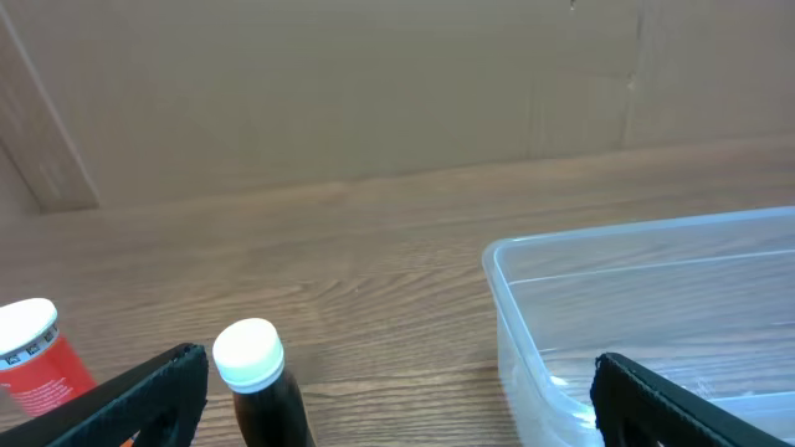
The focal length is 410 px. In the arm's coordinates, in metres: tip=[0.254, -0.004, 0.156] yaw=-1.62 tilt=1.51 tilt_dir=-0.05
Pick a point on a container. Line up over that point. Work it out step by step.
Container: at (666, 292)
Spot straight below the gripper: below the picture
Gap right in the picture ~ 0.180 m
Gap up in the picture ~ 0.155 m
Picture right, in the arm's axes = (cos(yaw), sin(yaw)) = (cos(-1.62), sin(-1.62)) = (-0.049, -0.999)
Picture up, in the arm's axes = (-sin(yaw), cos(yaw)) = (0.999, -0.049)
Move = gap right * picture right + gap up * picture up = 0.180 * (-0.049, -0.999) + 0.155 * (0.999, -0.049) = (0.146, -0.187) m
New position = tip + move = (0.254, -0.004) + (0.146, -0.187) = (0.400, -0.191) m
Length of the move = sqrt(0.146**2 + (-0.187)**2) = 0.237 m
Already lined up (within 0.02 m)? 0.237 >= 0.02, so no
